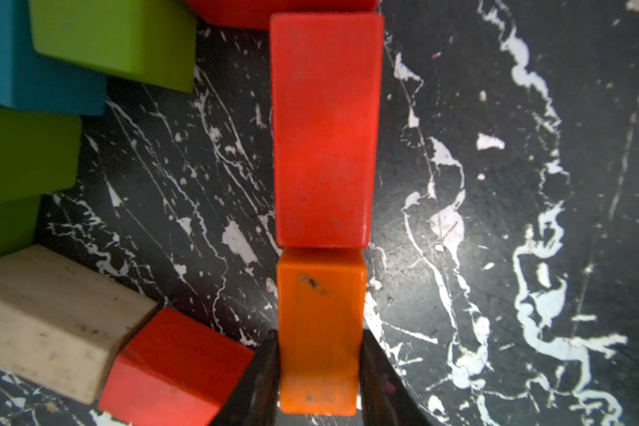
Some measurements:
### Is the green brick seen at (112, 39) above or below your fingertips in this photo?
Above.

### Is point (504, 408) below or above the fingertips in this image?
Below.

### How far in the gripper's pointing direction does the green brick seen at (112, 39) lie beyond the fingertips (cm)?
1.1cm.

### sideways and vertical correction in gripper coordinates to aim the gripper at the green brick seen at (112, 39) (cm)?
Left 5.4cm and up 9.7cm.

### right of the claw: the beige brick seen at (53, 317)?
No.

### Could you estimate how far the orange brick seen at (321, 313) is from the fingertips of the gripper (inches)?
1.0in.

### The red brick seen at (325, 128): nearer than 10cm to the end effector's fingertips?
Yes.

